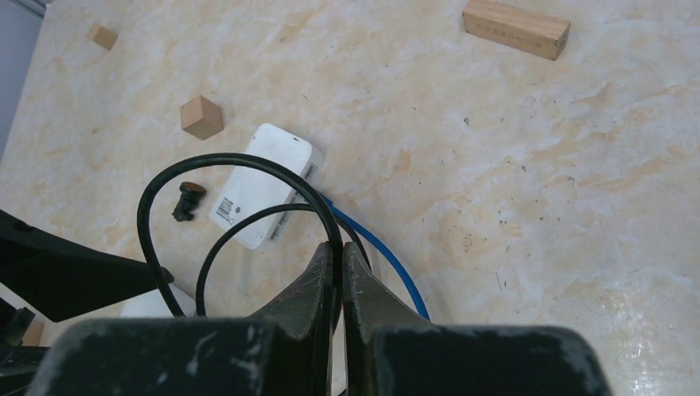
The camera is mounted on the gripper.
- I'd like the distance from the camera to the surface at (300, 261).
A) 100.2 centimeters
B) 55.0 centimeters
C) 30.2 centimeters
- C)
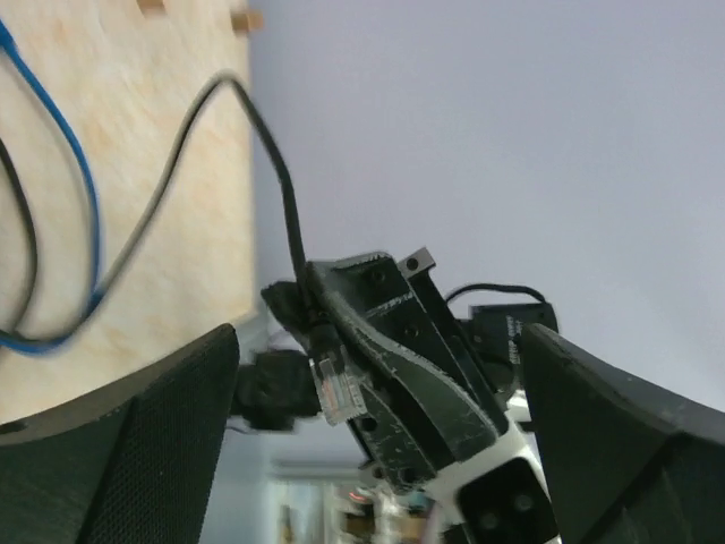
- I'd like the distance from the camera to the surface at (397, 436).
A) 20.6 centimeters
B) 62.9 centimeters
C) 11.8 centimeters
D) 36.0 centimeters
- A)
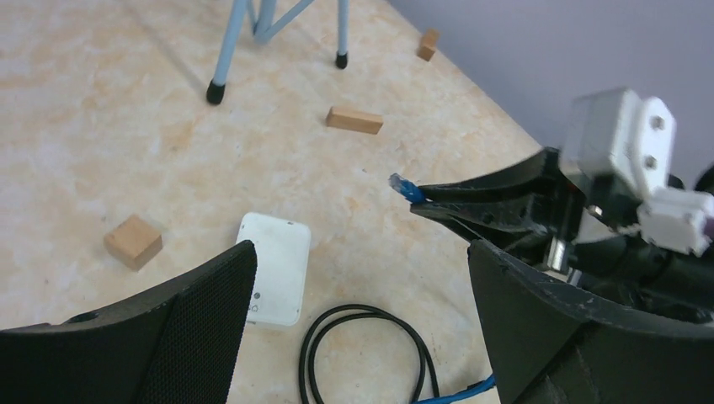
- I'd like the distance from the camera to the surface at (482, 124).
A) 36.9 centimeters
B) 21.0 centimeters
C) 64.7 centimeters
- C)
